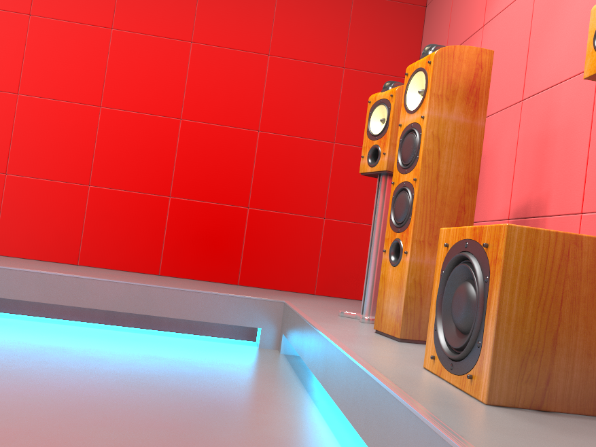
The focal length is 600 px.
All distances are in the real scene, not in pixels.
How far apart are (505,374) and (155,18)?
3.35 metres

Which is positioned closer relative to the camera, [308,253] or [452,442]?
[452,442]

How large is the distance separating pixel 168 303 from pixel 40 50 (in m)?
1.90

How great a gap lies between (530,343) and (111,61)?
329 cm

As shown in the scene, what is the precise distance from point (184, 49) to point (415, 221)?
2.39 m

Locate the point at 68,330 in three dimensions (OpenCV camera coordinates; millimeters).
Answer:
(-1081, 504, 2810)

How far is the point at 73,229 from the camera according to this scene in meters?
3.71

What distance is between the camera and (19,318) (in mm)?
2947

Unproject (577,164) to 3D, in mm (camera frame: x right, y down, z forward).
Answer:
(950, -200, 2073)

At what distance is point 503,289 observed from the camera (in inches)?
47.1

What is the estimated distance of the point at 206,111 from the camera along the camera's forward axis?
3.84 meters

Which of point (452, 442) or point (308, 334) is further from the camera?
point (308, 334)

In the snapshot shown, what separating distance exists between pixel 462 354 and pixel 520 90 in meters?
1.62

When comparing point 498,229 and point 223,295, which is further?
point 223,295

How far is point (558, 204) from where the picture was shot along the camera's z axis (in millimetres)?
2150

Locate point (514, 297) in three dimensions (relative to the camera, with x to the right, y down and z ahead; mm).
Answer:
(427, 146, 1199)

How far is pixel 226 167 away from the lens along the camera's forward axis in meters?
3.85

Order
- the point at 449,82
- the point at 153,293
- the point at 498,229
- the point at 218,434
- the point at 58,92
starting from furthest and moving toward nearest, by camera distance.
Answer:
the point at 58,92
the point at 153,293
the point at 449,82
the point at 218,434
the point at 498,229

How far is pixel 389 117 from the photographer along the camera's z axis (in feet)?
8.42

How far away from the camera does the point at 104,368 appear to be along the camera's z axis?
7.02 ft

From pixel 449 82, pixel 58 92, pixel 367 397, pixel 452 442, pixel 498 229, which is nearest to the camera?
pixel 452 442

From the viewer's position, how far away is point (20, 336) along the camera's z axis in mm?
2509

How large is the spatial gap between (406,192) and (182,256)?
2.04m
